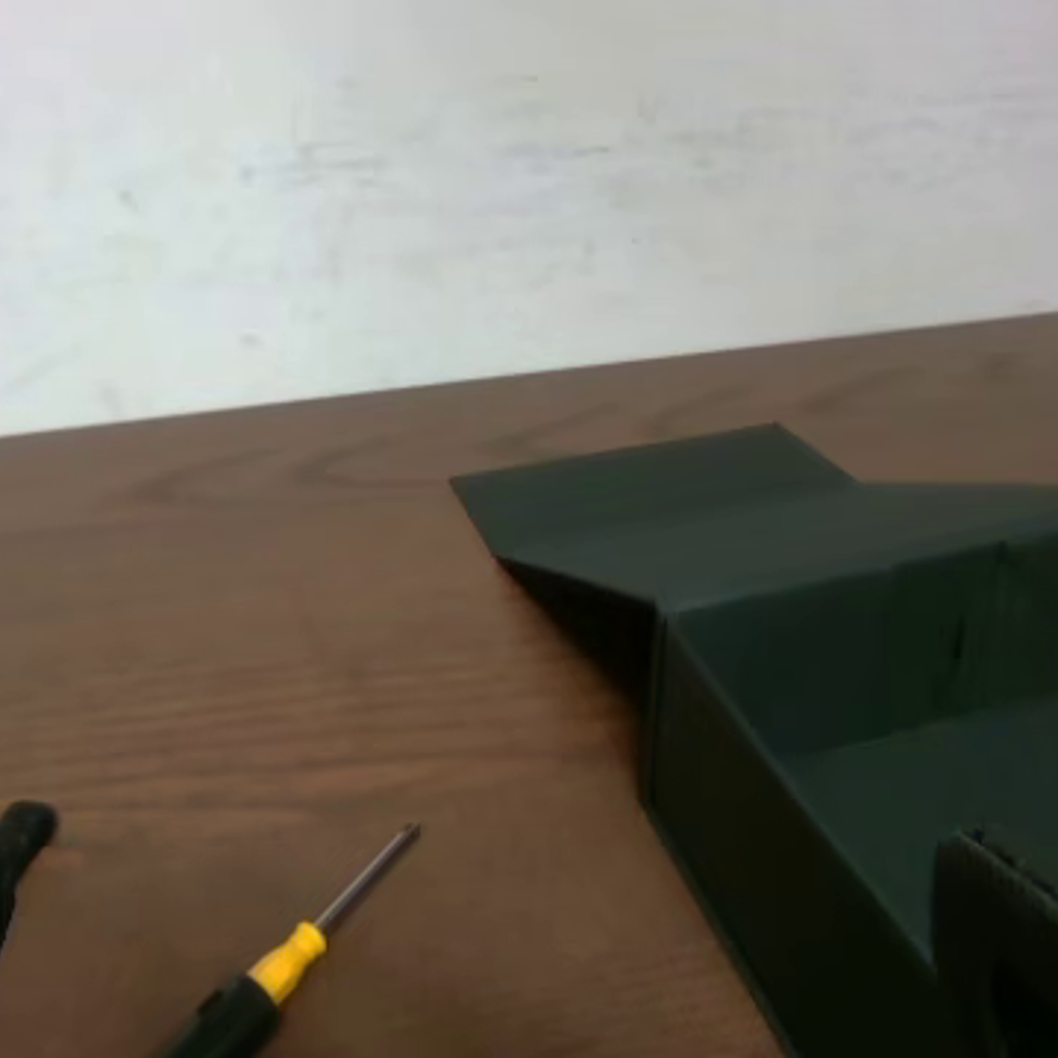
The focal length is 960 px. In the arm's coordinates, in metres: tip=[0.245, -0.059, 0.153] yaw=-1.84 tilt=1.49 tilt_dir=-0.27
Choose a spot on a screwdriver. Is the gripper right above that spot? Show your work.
Screwdriver: pixel (286, 965)
Going straight down, the gripper lands: below the image
Offset right in the image ≈ -0.057 m
Offset up in the image ≈ 0.101 m
Image right, in the arm's axes = (cos(yaw), sin(yaw)) = (cos(-1.84), sin(-1.84)) = (-0.266, -0.964)
Image up, in the arm's axes = (-sin(yaw), cos(yaw)) = (0.964, -0.266)
Move = offset right · image right + offset up · image up = -0.057 · (-0.266, -0.964) + 0.101 · (0.964, -0.266) = (0.113, 0.028) m
New position = tip + move = (0.245, -0.059) + (0.113, 0.028) = (0.358, -0.031) m
Length of the move = √(0.113² + 0.028²) = 0.116 m
Lined up (within 0.02 m)? 0.116 ≥ 0.02, so no
